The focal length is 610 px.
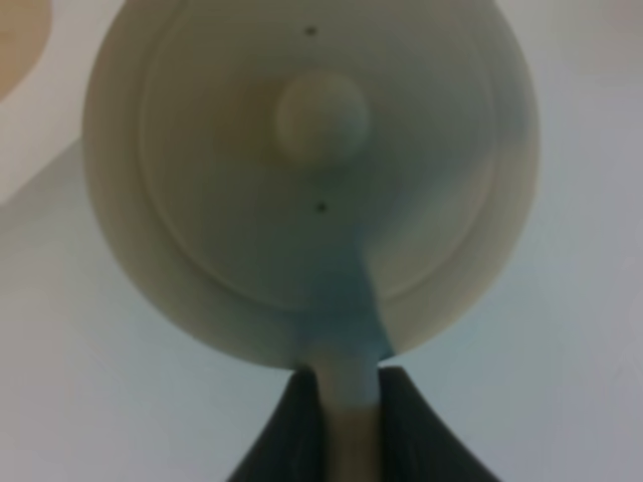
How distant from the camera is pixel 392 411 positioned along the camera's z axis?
0.323 ft

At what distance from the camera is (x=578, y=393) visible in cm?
28.1

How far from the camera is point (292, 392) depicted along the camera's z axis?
10.5 cm

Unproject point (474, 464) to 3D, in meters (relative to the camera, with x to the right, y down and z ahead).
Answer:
(0.020, 0.030, 0.082)

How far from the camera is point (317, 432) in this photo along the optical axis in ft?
0.324

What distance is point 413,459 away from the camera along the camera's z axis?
84 millimetres

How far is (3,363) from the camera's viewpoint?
284mm

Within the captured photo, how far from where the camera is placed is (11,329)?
0.925 ft

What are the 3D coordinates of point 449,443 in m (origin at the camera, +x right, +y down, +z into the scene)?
(0.018, 0.029, 0.087)

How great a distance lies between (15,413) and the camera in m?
0.287

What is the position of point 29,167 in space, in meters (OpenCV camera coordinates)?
(-0.137, -0.035, 0.289)

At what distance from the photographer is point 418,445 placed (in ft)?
0.284
